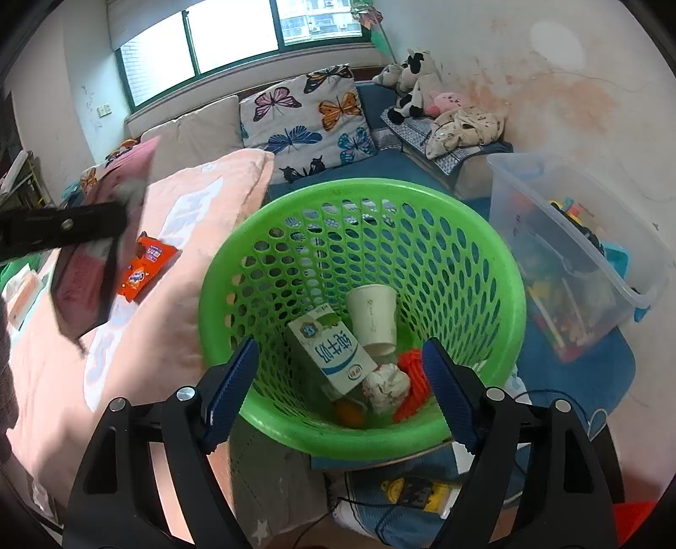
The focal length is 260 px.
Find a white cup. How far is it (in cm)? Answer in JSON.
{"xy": [372, 303], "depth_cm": 34.5}
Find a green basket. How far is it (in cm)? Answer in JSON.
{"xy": [329, 239], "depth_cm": 32.2}
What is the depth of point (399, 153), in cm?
112.7
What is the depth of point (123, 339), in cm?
18.5
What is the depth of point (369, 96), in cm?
105.7
